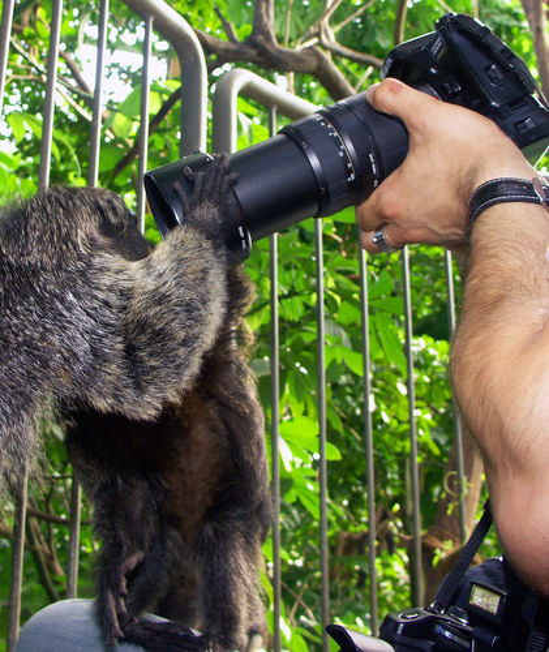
> Give me the width of the lens barrel seen at <291, 172>, please.
A: 2.5 centimetres
B: 5.1 centimetres
C: 7.3 centimetres
D: 3.5 centimetres
C
> The lens barrel seen at <291, 172> and the black camera strap seen at <462, 562>: which is further from the camera?
A: the lens barrel
B: the black camera strap
A
> How far from the camera would you say the vertical metal bar seen at <322, 433> is?
A: 53.5 centimetres
B: 25.5 centimetres
C: 112.2 centimetres
C
> Along whichever side is longest, how long is the lens barrel seen at <291, 172>?
A: 39.3 centimetres
B: 21.6 centimetres
C: 71.4 centimetres
D: 11.9 centimetres
B
